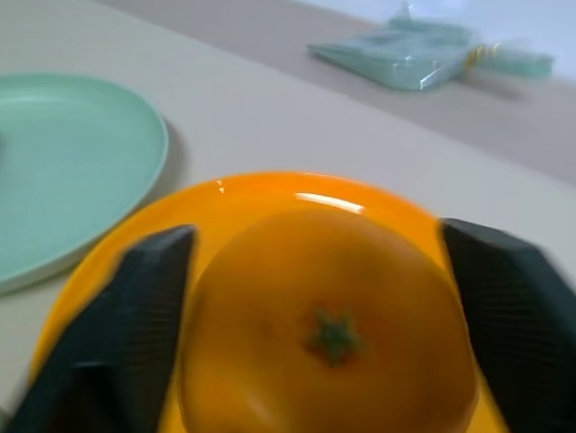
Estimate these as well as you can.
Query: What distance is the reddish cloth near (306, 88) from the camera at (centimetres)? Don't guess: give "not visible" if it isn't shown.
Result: not visible
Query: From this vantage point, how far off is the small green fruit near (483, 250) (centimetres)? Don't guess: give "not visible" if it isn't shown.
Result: not visible
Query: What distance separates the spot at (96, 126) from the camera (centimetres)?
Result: Relative to the camera, the spot at (96, 126) sits at a depth of 29.4 cm.
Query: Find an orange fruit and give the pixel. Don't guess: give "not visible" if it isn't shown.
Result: (328, 353)
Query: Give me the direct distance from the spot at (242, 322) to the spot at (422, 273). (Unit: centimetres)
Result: The distance separating the spot at (242, 322) and the spot at (422, 273) is roughly 4.0 cm.
